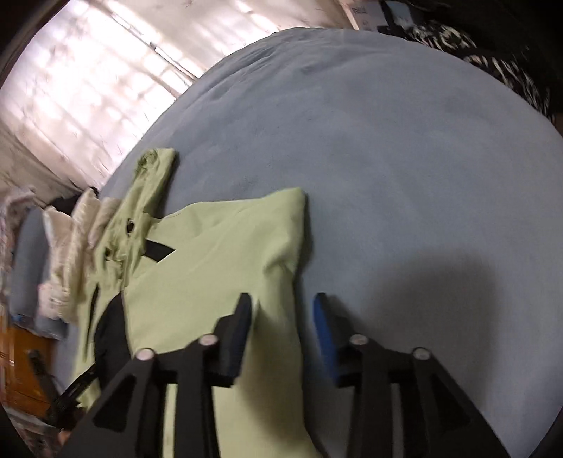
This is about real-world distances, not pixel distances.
Going straight from pixel [208, 201] to pixel [231, 409] covers 197 mm.
Going straight from pixel [435, 338] to pixel [103, 215] covers 580 mm.
Going straight from pixel [221, 394] to pixel [295, 396] covers 50 mm.
The picture puts pixel [231, 409] at a depth of 101 mm.
Ranking pixel [435, 338] and pixel [208, 201] by depth, the farther comes out as pixel [208, 201].
Pixel [182, 288] has a depth from the camera of 178 mm.
The scene depth at pixel [295, 396] is 96 mm.
